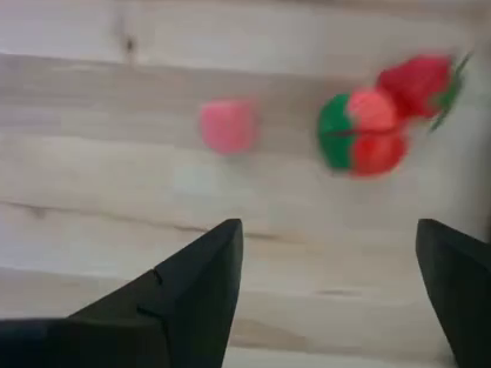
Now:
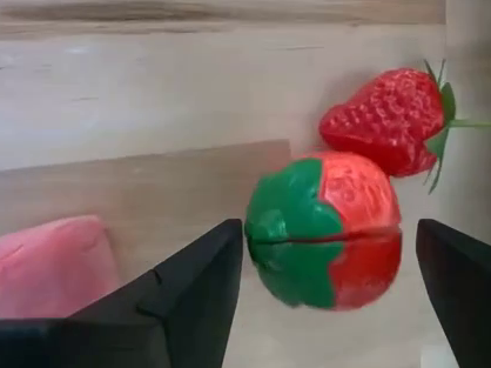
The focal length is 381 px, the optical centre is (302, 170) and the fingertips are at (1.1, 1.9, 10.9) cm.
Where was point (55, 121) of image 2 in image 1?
[243, 49]
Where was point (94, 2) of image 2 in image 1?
out of view
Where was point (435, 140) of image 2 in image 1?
[439, 97]
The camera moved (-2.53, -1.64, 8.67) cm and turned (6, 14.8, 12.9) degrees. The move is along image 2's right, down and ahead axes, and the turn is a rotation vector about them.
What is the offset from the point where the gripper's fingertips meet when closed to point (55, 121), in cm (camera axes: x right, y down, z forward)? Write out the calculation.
Match in image 1: (243, 49)
Lens distortion: small
With the camera's turn undone = (243, 49) rotated by (-6, -14.8, -12.9) degrees = (116, 112)
Parallax in x = 116 − 55 = 61 px
Pixels from centre = 116 − 302 = -186 px
Depth = (focal length × move right − pixels from centre × move ahead) ÷ parallax = (381 × (-2.53) − (-186) × 8.67) ÷ 61 = (-963.93 − (-1612.62)) ÷ 61 = 648.69 ÷ 61 = 10.6 cm
Right of the camera = (x − centre x) × depth ÷ focal length = (55 − 302) × 10.6 ÷ 381 = -6.9 cm
Down from the camera = (y − centre y) × depth ÷ focal length = (121 − 170) × 10.6 ÷ 381 = -1.4 cm
Offset = (right, down, depth) − fingertips = (-6.9, -1.4, 10.6) − (1.1, 1.9, 10.9) = (-8.0, -3.3, -0.3) cm
If I closed now, would that point be between the fingertips? no
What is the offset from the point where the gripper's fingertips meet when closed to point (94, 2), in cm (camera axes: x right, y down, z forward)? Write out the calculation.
Match in image 1: out of view, so can't triangulate
Depth ≈ 10.0 cm
Right of the camera = (x − centre x) × depth ÷ focal length = (94 − 302) × 10.0 ÷ 381 = -5.5 cm
Down from the camera = (y − centre y) × depth ÷ focal length = (2 − 170) × 10.0 ÷ 381 = -4.4 cm
Offset = (right, down, depth) − fingertips = (-5.5, -4.4, 10.0) − (1.1, 1.9, 10.9) = (-6.6, -6.3, -0.9) cm
If I closed now, would that point be between the fingertips? no
